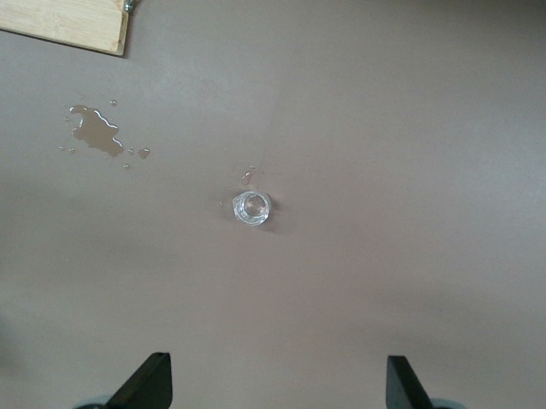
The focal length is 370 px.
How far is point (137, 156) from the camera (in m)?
0.567
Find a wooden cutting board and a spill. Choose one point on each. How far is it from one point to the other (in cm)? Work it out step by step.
Wooden cutting board: pixel (89, 24), depth ~ 51.9 cm
Spill: pixel (93, 130), depth ~ 56.3 cm
Offset across the image ~ 14.1 cm
Depth offset = 56.3 - 51.9 = 4.4 cm
Straight-line distance = sqrt(offset across the image**2 + depth offset**2) = sqrt(14.1**2 + 4.4**2) = 14.8 cm
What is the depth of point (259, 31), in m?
0.529
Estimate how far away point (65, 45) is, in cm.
54.4
